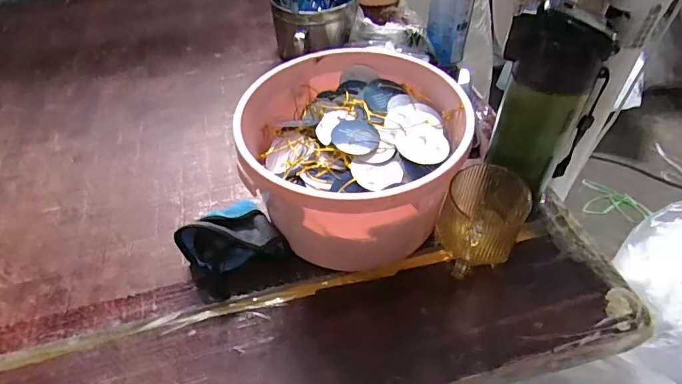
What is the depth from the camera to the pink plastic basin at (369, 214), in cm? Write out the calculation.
Edge pixels: (233, 139), (473, 139)
True size across the line of sight ≈ 25.6 cm
Size in pixels = 473 - 233 = 240 px
Focal length ≈ 440 px
Distance from the camera = focal length * true size / size in pixels = 440 * 25.6 / 240 = 46.9 cm
